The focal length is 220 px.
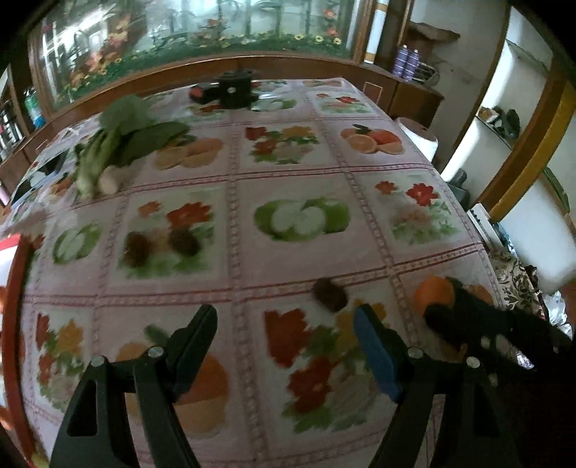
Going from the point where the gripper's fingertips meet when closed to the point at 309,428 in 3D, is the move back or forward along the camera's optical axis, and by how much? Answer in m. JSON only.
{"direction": "back", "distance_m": 0.026}

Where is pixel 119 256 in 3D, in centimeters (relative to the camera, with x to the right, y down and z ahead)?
(-14.2, 0.7, 15.2)

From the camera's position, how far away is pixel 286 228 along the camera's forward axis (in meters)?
0.182

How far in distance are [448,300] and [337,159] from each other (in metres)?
0.186

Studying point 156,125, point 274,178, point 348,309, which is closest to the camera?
point 348,309

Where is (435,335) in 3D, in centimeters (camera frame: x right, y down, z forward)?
(11.8, 6.8, 13.4)

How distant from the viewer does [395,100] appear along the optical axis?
3.013 feet

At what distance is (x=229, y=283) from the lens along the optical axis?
0.153 meters

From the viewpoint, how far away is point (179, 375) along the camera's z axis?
0.208 feet

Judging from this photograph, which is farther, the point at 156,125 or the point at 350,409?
the point at 156,125

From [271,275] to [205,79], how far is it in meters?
1.090

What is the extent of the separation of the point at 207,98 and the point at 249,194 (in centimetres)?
26.0

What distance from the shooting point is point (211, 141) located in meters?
0.244

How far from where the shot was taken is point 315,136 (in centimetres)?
25.7

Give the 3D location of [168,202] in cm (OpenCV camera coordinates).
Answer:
(-11.0, -4.3, 18.7)

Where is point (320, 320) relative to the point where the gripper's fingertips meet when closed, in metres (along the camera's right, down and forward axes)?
(0.025, 0.015, 0.013)

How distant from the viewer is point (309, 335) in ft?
0.453

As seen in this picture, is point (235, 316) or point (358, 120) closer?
point (235, 316)

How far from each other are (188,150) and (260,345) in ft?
0.756

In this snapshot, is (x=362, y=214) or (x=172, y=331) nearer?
(x=172, y=331)

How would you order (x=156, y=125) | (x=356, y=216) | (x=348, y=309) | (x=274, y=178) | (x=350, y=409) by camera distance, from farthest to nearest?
(x=156, y=125) → (x=274, y=178) → (x=356, y=216) → (x=348, y=309) → (x=350, y=409)

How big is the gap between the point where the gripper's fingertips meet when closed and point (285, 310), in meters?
0.017

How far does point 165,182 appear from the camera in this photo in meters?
0.200

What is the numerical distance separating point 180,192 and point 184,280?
0.094 meters

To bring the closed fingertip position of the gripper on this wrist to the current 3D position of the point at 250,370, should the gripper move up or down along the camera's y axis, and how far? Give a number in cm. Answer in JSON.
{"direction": "down", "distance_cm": 4.2}

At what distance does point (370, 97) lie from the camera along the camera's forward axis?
3.175 ft

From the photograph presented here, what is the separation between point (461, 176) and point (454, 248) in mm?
1111
